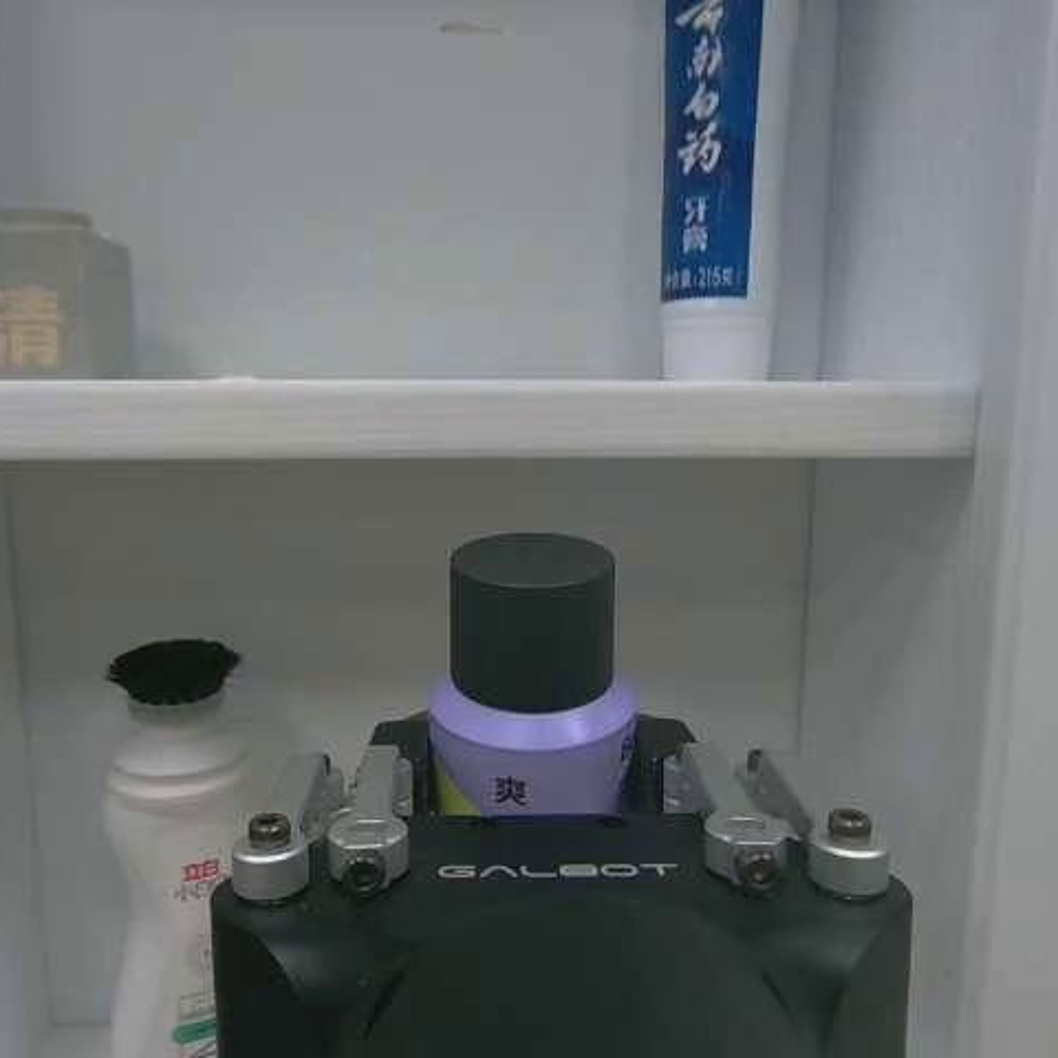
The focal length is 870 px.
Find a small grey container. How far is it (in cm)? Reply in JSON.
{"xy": [47, 285], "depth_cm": 22.0}
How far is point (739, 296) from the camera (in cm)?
25.2
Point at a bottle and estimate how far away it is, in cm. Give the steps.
Pixel: (728, 45)
Edge pixels: (663, 188), (780, 190)
Apparent span = √((780 − 663)² + (190 − 188)²) = 117 px
Actual span ≈ 3.3 cm
Depth = focal length × actual span / apparent span = 870 × 3.3 / 117 = 24.5 cm
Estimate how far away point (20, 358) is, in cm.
22.1
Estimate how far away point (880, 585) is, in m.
0.25
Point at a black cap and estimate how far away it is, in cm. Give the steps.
Pixel: (175, 671)
Edge pixels: (109, 679), (234, 667)
Apparent span = √((234 − 109)² + (679 − 667)²) = 126 px
Actual span ≈ 3.5 cm
Depth = focal length × actual span / apparent span = 870 × 3.5 / 126 = 24.2 cm
